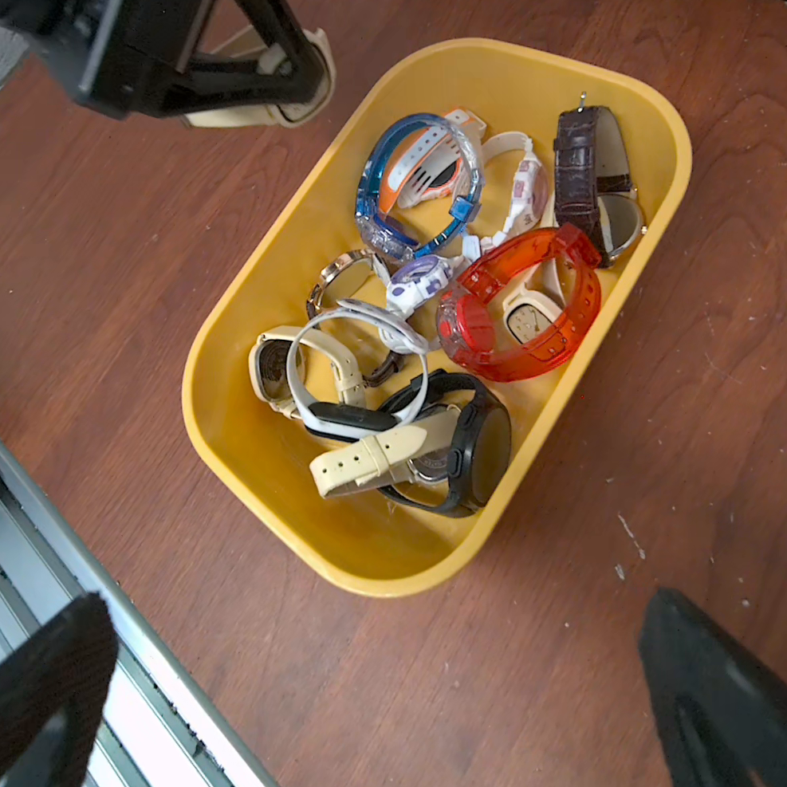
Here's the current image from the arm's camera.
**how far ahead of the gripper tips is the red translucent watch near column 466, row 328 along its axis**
~16.5 cm

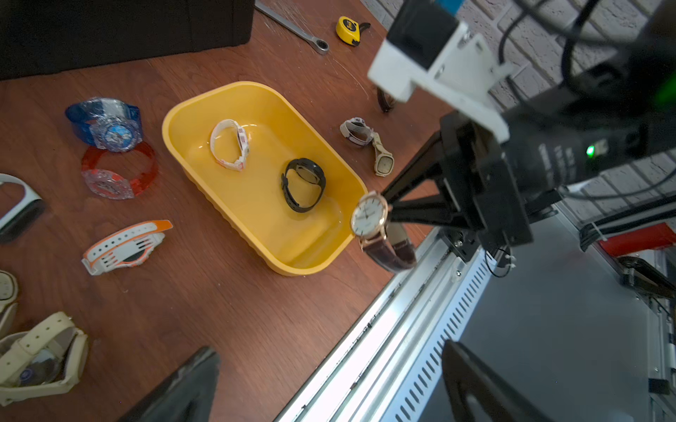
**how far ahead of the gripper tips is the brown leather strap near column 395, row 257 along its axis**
~9.2 cm

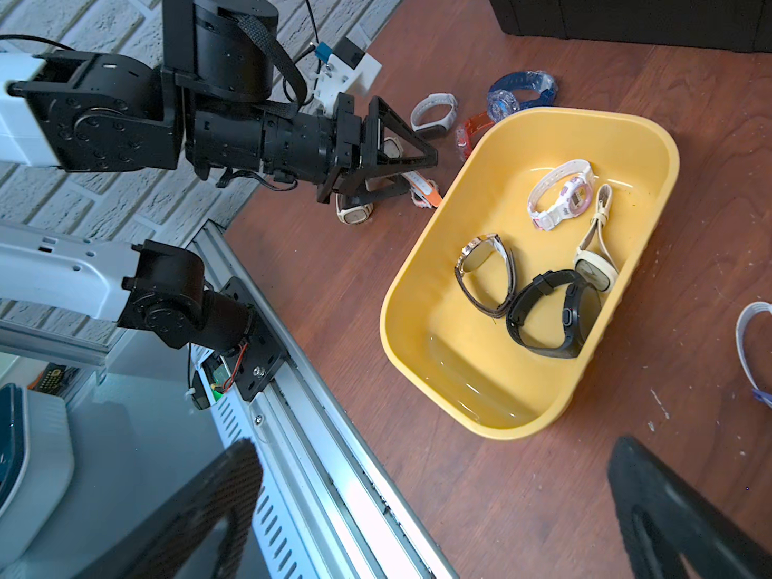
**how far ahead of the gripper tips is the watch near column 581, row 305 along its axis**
~14.8 cm

